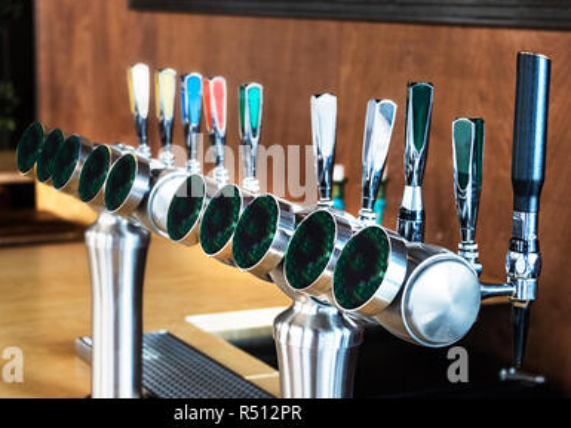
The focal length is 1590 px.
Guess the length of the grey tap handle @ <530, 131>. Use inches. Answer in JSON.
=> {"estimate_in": 6.8}
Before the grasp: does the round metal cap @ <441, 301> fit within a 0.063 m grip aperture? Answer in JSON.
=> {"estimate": false}
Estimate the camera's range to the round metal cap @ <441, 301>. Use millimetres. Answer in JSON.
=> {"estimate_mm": 1612}
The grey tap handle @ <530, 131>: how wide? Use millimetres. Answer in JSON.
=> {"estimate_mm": 35}
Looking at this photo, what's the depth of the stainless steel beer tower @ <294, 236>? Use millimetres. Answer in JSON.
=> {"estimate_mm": 1727}
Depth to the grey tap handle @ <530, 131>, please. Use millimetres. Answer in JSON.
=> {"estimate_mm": 1716}
